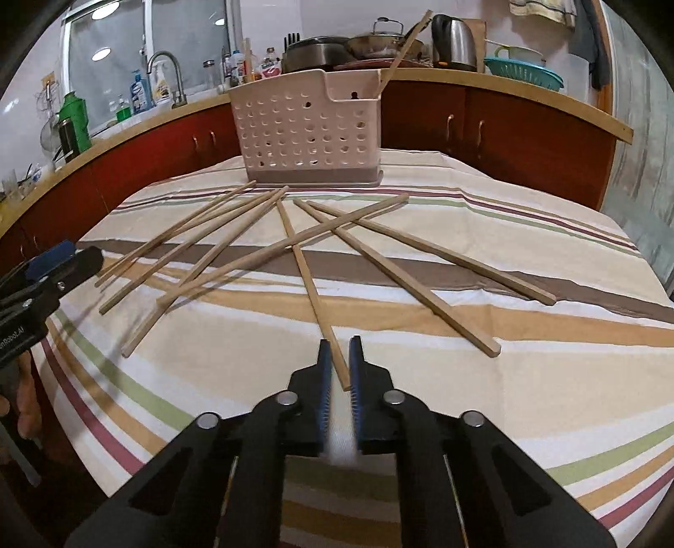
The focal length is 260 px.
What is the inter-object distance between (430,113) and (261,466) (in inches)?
28.51

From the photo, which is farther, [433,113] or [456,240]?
[433,113]

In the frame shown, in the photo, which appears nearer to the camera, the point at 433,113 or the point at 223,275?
the point at 223,275

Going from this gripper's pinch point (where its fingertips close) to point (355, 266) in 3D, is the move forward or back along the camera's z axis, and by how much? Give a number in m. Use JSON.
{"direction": "forward", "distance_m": 0.053}

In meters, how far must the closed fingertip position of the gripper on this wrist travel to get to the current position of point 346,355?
0.003

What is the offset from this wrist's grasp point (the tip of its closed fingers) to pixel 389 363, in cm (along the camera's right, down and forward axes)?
(2.4, 0.3, -0.5)

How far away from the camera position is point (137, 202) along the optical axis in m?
0.400

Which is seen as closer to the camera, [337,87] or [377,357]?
[377,357]

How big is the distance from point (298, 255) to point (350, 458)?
0.145 meters

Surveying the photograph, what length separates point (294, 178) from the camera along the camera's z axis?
0.992 feet

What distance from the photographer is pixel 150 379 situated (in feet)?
0.394

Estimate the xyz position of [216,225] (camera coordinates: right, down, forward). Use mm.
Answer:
(-129, -62, 247)

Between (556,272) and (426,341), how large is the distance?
0.142 m

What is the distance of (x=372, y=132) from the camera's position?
9.82 inches

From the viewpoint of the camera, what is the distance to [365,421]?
0.245ft

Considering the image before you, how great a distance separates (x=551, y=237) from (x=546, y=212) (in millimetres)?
73

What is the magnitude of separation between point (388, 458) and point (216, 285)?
0.529ft

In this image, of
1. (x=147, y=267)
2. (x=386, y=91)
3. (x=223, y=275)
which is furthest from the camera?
(x=386, y=91)

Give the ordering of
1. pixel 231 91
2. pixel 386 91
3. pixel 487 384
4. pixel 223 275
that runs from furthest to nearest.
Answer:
pixel 386 91, pixel 231 91, pixel 223 275, pixel 487 384

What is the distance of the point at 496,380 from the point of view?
4.20 inches

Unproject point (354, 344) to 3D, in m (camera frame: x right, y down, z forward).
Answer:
(0.008, 0.029, 0.121)

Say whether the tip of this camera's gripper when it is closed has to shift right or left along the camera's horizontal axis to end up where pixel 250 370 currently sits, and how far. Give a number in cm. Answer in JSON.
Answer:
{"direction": "left", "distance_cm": 4.8}

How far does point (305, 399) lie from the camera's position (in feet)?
0.274

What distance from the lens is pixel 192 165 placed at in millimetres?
712

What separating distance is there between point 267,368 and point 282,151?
26.1 cm

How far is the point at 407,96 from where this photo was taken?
0.536 m

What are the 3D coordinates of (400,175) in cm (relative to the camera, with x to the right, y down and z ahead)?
(8.2, -14.2, 31.2)
